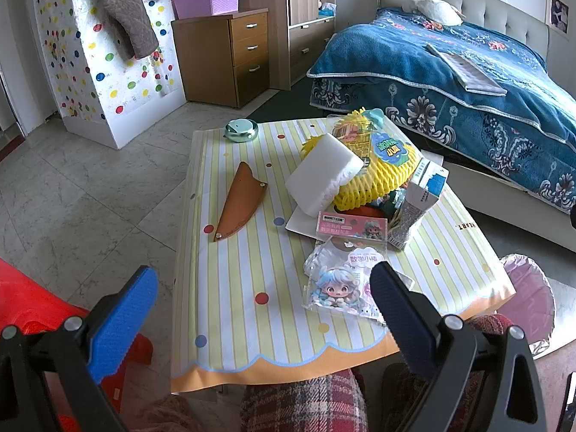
**After swapping the pink card seen at (x=352, y=226) with the brown leather sheath, is the pink card seen at (x=352, y=226) on the right or left side of the brown leather sheath, as seen by the camera?**
Left

**To guide a person at the camera from the cartoon-doll packet seen at (x=343, y=286) to the brown leather sheath, do I say go left or right?**
Left

